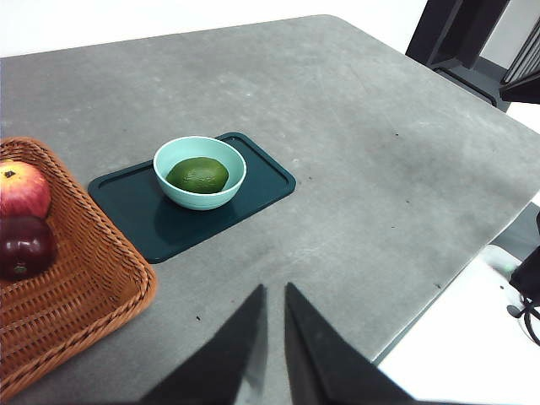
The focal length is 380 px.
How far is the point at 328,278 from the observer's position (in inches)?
19.39

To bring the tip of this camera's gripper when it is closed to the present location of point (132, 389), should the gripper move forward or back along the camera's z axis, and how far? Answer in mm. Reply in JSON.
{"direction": "forward", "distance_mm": 236}

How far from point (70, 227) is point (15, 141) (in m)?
0.131

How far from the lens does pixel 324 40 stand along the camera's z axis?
3.414 ft

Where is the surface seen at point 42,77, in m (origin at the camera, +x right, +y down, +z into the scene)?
(-0.409, -0.220, 0.673)

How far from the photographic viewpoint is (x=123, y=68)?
0.745m

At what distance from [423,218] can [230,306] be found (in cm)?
34.8

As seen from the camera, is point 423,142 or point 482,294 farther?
point 423,142

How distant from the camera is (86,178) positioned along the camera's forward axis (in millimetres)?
530

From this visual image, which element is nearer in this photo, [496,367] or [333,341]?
[333,341]

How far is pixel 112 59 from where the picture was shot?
76.0cm

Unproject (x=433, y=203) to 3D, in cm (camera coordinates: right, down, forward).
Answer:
(26.2, 0.1, 64.3)

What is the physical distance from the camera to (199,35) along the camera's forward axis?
914 millimetres

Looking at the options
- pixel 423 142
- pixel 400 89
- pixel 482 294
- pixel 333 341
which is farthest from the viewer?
pixel 400 89

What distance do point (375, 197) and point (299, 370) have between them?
21.90 inches

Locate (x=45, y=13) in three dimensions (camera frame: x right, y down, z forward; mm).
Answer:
(-417, -344, 693)

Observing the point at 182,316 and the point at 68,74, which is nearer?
the point at 182,316

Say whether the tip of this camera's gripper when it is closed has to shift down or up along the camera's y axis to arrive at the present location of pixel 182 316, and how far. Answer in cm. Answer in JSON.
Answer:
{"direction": "down", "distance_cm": 9.4}

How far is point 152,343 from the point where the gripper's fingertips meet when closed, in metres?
0.318

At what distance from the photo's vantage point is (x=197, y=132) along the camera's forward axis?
25.76 inches

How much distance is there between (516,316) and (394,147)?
35.7cm

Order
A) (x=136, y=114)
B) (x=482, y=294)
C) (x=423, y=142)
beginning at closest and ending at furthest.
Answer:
1. (x=482, y=294)
2. (x=136, y=114)
3. (x=423, y=142)

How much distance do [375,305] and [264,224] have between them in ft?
0.590

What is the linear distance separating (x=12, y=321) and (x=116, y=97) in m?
0.429

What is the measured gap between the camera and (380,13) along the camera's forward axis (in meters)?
1.384

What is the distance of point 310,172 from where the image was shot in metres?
0.637

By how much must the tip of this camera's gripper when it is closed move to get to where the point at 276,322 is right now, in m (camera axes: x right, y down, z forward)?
(-0.001, 0.106, 0.311)
